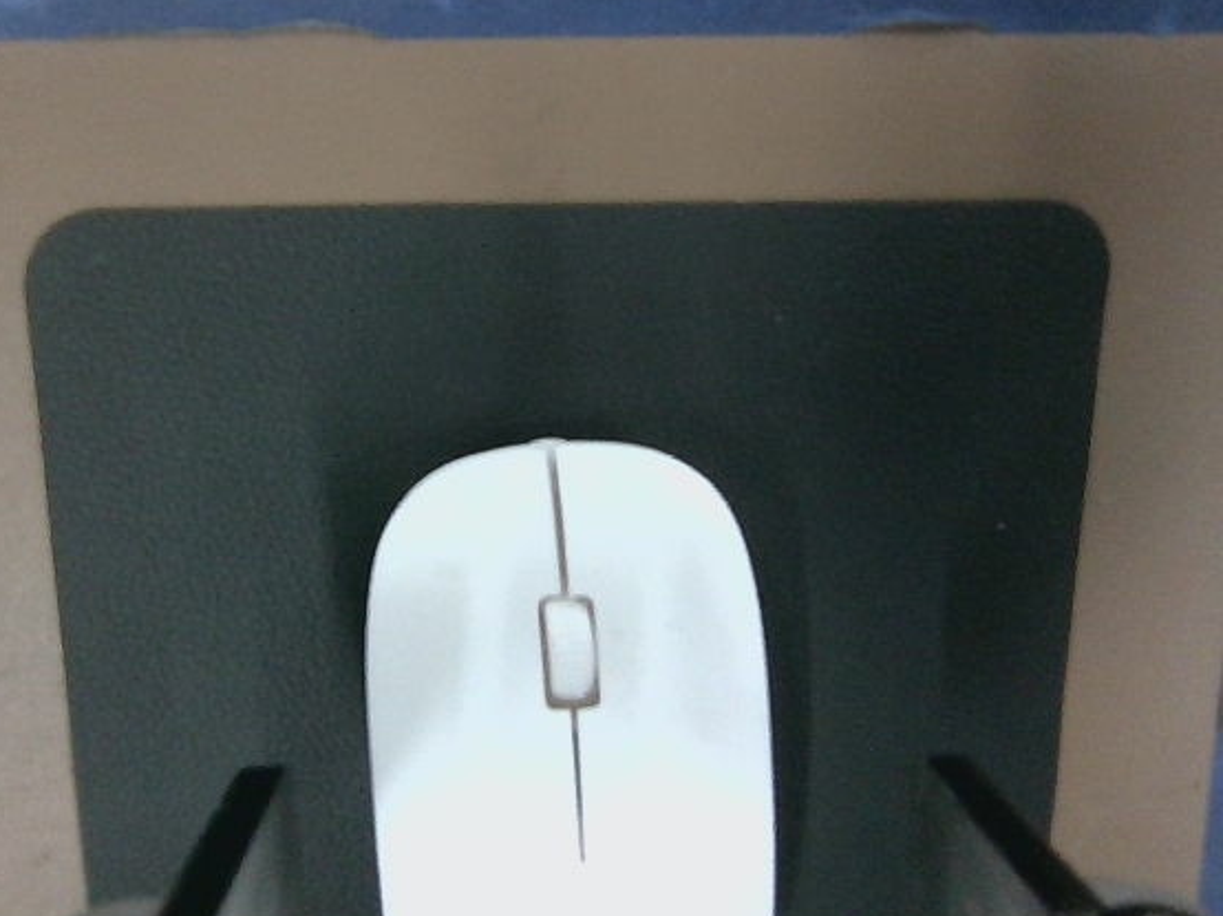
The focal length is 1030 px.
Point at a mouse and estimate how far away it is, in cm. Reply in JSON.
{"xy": [568, 707], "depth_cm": 15.2}
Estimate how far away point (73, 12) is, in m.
0.14
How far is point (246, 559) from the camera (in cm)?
16.0
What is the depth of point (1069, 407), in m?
0.17
